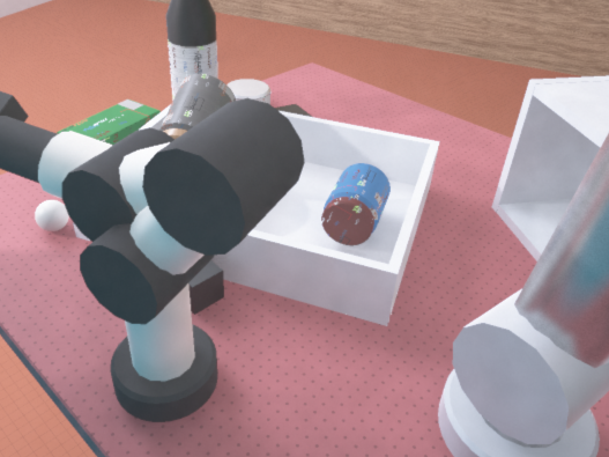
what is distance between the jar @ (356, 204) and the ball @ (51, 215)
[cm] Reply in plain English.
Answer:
About 37.5cm.
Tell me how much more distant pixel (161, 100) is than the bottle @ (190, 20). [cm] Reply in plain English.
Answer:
Pixel (161, 100) is farther by 199.6cm.
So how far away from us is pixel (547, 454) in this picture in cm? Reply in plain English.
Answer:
Roughly 47.5cm from the viewpoint.
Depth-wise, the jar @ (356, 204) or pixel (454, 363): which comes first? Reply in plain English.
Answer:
Pixel (454, 363) is closest.
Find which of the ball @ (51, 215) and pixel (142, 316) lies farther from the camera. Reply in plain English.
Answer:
That's the ball @ (51, 215).
